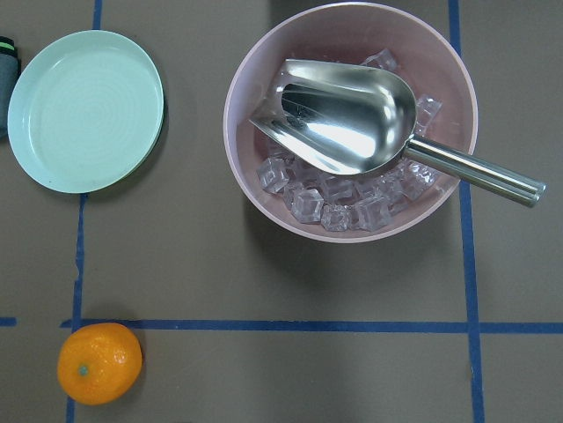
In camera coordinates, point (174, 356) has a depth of 0.414 m.
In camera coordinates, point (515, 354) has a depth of 0.369 m.
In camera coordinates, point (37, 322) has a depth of 0.440 m.
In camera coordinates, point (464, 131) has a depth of 0.324 m.
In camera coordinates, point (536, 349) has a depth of 0.368 m.
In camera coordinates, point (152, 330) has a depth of 0.421 m.
